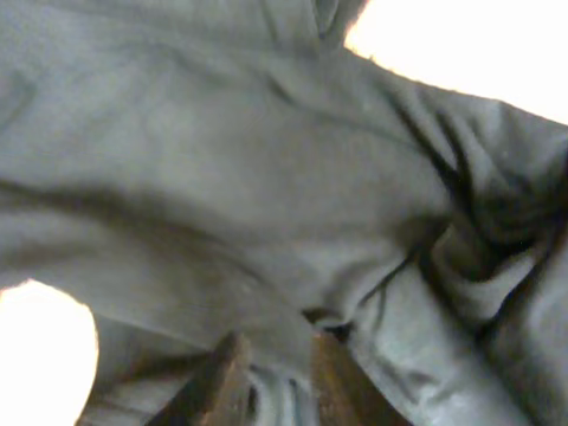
A string stretched from the spot at pixel <211, 245> to the spot at pixel <2, 288> would measure 10.0 centimeters.
In the real scene, the spot at pixel <169, 180> and the spot at pixel <159, 44> are separated by 6.5 centimeters, point to point.
In this image, the depth of the spot at pixel <159, 44> is roughly 18.2 centimeters.
The distance between the lens and the spot at pixel <92, 86> is 18.3 centimeters.
The actual distance between the spot at pixel <154, 221> and the spot at pixel <92, 86> is close to 7.2 centimeters.
The spot at pixel <169, 180> is at a depth of 19.1 centimeters.
The spot at pixel <94, 400> sits 19.2 centimeters from the camera.
